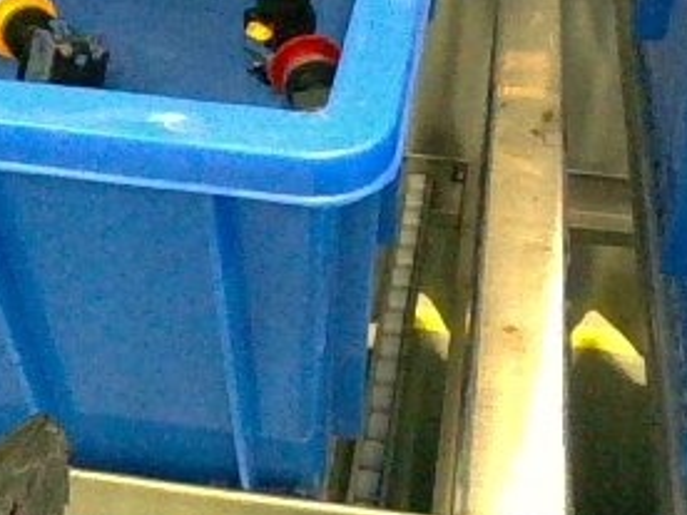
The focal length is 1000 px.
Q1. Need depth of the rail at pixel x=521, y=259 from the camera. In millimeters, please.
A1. about 379 millimeters

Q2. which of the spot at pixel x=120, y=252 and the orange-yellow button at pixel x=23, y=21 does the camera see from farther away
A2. the orange-yellow button at pixel x=23, y=21

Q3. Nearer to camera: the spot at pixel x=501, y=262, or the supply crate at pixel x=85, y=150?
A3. the supply crate at pixel x=85, y=150

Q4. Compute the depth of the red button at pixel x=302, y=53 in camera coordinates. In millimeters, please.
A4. about 523 millimeters

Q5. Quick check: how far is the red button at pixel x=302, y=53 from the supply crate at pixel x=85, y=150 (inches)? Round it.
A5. about 12 inches

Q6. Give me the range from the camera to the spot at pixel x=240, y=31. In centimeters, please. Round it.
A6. about 58 centimeters

